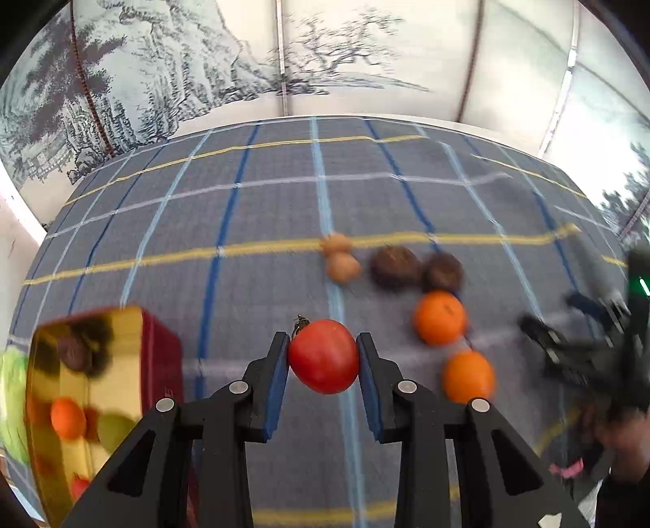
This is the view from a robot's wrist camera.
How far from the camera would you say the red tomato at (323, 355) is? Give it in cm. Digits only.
9.7

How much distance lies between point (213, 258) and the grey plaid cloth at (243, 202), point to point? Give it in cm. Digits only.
8.0

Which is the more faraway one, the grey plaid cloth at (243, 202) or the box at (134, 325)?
grey plaid cloth

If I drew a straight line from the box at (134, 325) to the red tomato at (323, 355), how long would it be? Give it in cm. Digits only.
13.8

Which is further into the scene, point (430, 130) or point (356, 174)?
point (430, 130)

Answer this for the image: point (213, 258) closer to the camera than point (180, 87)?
yep

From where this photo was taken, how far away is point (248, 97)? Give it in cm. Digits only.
46.5

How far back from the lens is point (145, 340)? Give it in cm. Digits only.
12.0

